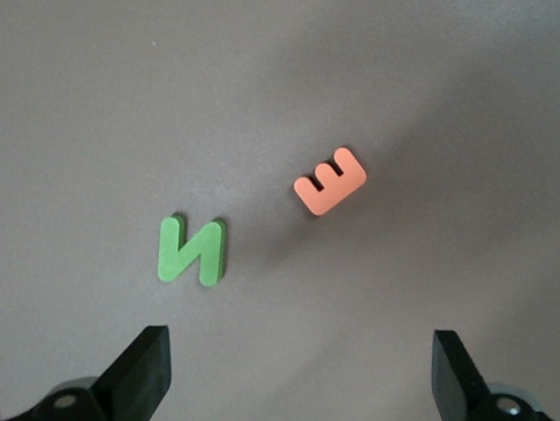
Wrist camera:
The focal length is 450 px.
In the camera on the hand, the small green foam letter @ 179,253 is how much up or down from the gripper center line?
up 24 millimeters
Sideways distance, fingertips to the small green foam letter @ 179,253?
left 62 millimeters
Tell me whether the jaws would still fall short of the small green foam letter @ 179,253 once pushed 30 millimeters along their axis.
yes
